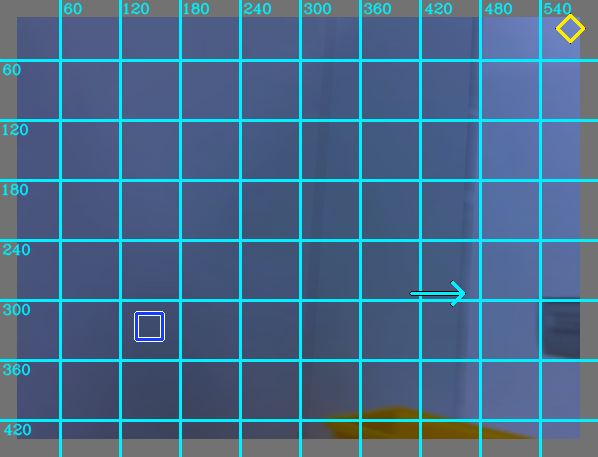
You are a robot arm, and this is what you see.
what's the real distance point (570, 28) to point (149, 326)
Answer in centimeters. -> Somewhere around 82.7 centimeters.
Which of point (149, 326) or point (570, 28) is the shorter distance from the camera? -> That would be point (149, 326).
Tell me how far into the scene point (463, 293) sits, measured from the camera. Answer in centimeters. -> It's 100.9 centimeters away.
